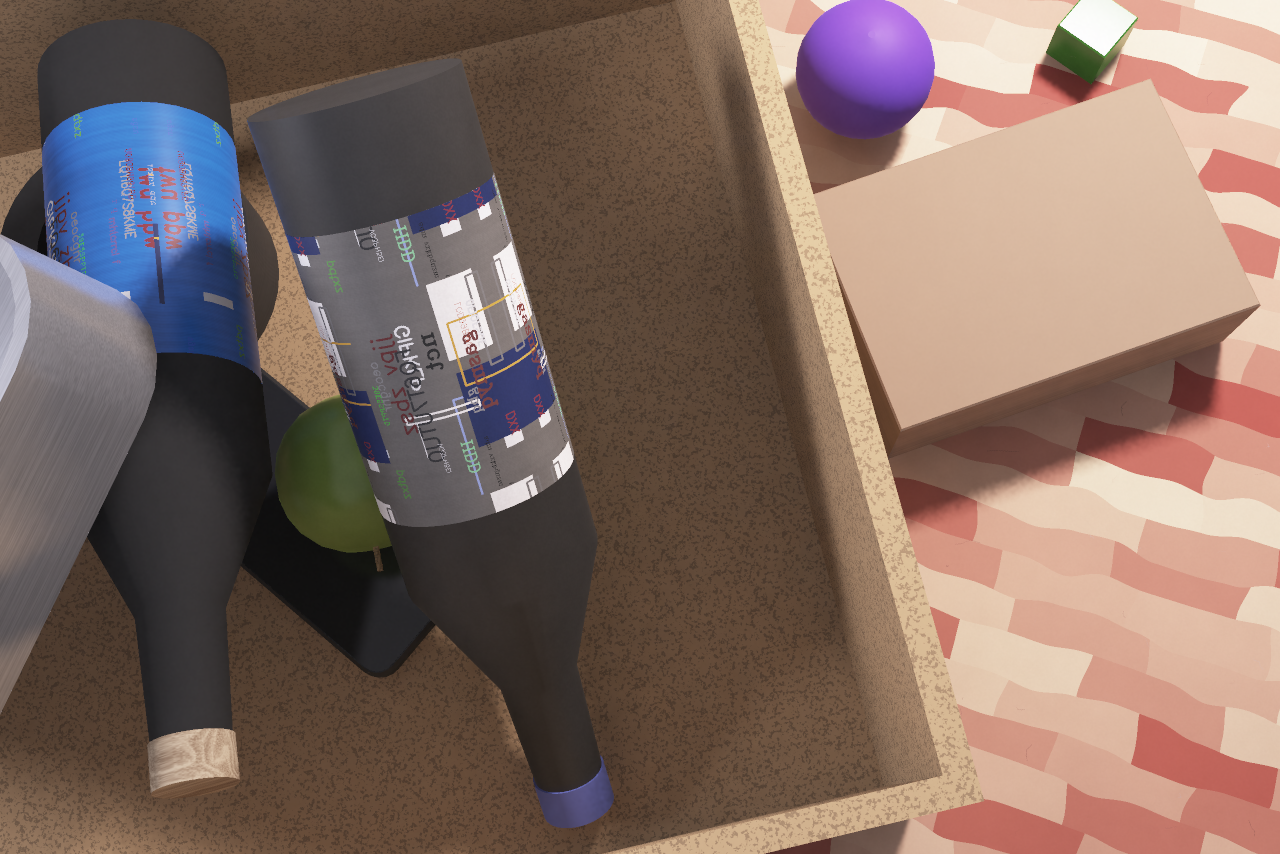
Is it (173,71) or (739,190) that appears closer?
(173,71)

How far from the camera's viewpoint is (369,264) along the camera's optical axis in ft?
1.637

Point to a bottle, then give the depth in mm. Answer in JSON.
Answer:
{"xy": [448, 390], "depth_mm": 516}

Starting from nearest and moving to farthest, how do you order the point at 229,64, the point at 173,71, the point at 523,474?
the point at 523,474 < the point at 173,71 < the point at 229,64

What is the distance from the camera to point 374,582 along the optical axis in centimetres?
65.3

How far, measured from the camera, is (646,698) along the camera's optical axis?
64.2 centimetres

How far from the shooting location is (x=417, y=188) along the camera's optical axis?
494mm

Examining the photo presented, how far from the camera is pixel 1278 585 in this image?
2.115 ft

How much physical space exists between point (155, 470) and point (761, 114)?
0.248m

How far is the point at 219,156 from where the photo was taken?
601 millimetres

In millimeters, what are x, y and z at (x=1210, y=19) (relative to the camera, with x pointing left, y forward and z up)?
(-271, 713, 194)

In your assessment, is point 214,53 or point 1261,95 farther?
point 1261,95

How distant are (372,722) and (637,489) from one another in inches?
6.01

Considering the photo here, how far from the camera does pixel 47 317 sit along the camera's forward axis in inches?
19.01

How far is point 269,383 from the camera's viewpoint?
0.678m

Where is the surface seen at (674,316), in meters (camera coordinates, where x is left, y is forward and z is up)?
(-0.016, 0.685, 0.050)

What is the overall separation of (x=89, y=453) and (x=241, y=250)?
119mm

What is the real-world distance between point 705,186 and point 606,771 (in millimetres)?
271

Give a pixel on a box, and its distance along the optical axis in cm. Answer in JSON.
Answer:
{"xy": [1030, 266], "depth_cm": 63.3}
